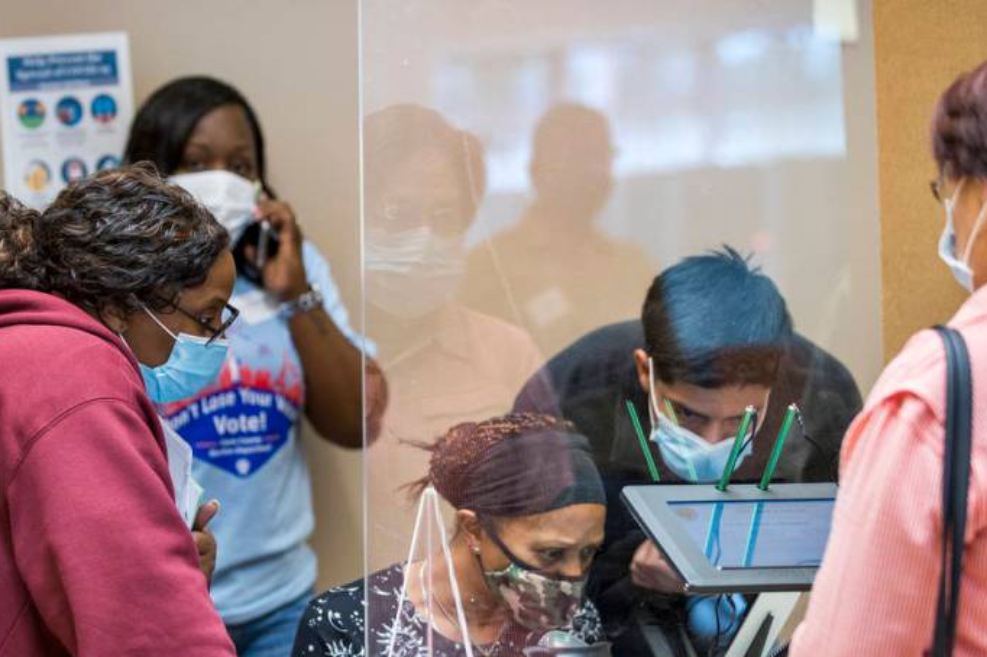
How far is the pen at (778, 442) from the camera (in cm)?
409.3
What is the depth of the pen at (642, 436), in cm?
407.9
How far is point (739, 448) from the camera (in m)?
4.079
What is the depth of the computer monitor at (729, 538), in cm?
394.3
